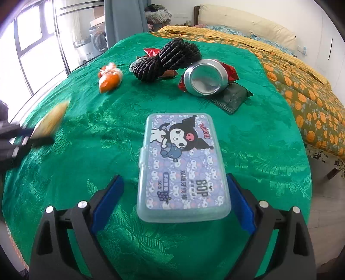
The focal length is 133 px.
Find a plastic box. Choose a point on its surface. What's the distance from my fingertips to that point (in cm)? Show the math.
Where the fingertips would meet: at (173, 178), depth ≈ 12.9 cm
Plastic box: at (183, 168), depth ≈ 8.5 cm
Forward = object depth − fingertip depth = 8.5 − 12.9 = -4.4 cm
Right of the fingertips ≈ 0.6 cm
Down from the fingertips ≈ -2.0 cm
Straight-line distance = √(forward² + right² + down²) = √((-4.4)² + 0.6² + (-2.0)²) = 4.9 cm
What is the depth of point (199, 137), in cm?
9.9
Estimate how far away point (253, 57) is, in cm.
37.3
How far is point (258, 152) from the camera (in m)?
0.126
